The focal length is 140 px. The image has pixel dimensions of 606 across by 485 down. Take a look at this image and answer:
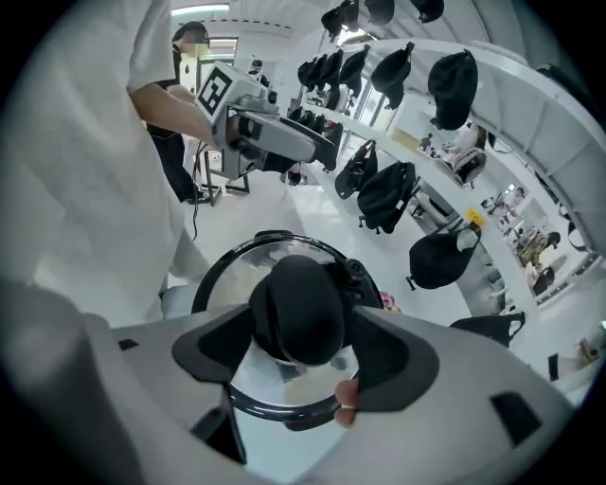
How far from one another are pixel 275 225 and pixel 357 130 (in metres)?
1.052

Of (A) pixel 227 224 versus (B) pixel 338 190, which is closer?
(B) pixel 338 190

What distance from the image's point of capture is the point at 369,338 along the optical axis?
2.42 inches

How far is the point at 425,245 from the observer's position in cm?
32.4

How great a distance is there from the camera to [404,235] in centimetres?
70.4

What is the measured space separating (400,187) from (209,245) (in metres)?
1.288

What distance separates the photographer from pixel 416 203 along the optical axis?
4.099ft

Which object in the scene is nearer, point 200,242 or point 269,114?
point 269,114

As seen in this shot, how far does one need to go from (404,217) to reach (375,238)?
0.441 metres

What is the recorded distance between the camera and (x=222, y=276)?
162 mm

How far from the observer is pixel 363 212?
1.663 feet

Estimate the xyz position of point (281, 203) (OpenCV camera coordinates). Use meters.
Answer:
(-0.220, -0.399, 1.597)

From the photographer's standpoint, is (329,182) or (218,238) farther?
(218,238)

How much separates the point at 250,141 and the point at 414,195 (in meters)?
1.494

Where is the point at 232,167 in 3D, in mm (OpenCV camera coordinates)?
(-100, -104, 186)

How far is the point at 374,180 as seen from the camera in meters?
0.454

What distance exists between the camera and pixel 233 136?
0.495 ft
